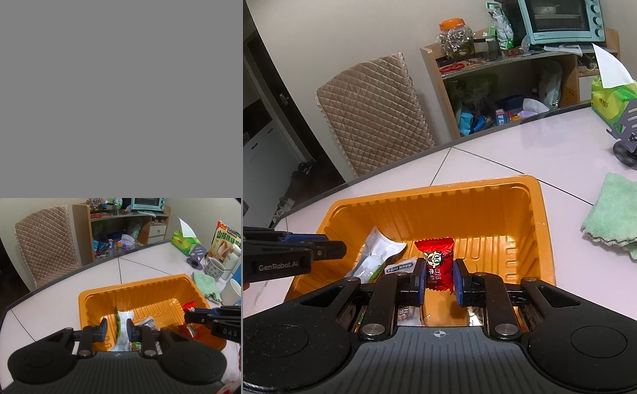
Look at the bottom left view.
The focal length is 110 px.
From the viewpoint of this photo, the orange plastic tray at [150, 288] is 245 millimeters away.
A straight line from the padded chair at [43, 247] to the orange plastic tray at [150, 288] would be 844 millimeters long.
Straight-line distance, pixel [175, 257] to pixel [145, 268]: 187 millimeters.
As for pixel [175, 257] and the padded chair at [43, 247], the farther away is the padded chair at [43, 247].
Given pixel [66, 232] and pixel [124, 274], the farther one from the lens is pixel [66, 232].
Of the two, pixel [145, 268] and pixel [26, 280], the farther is pixel [26, 280].
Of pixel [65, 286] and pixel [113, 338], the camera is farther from pixel [65, 286].
